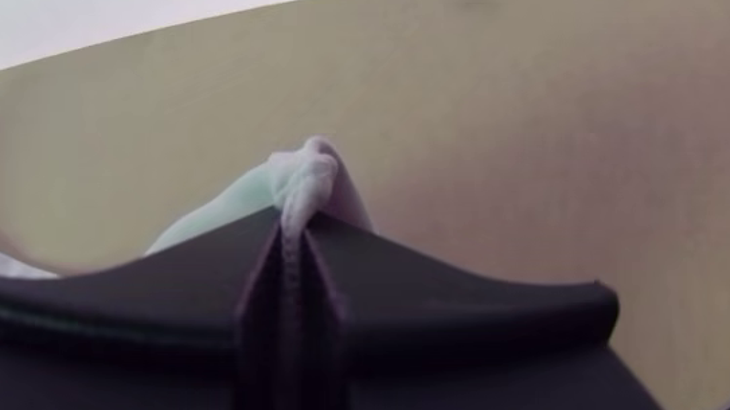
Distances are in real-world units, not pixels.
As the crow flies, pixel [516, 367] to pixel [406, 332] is 0.6 inches.
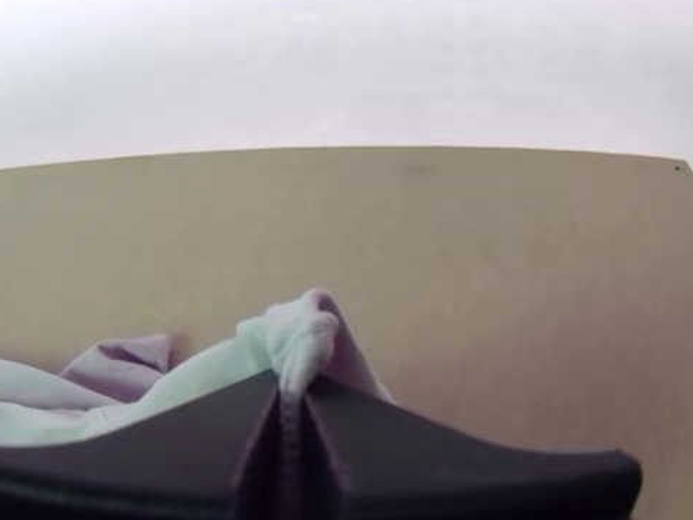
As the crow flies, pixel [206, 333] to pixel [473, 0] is 14.6 inches.
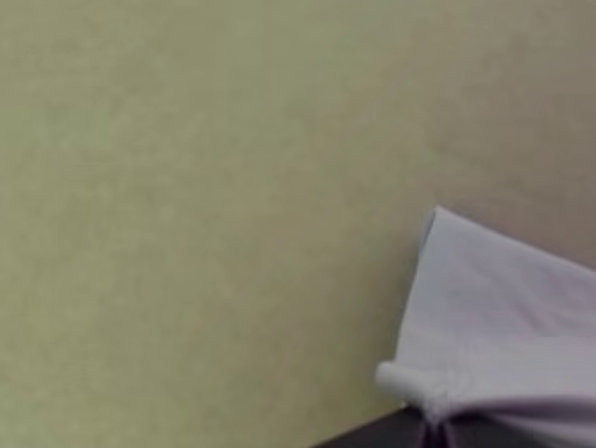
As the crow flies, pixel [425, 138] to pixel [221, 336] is 4.2 inches.
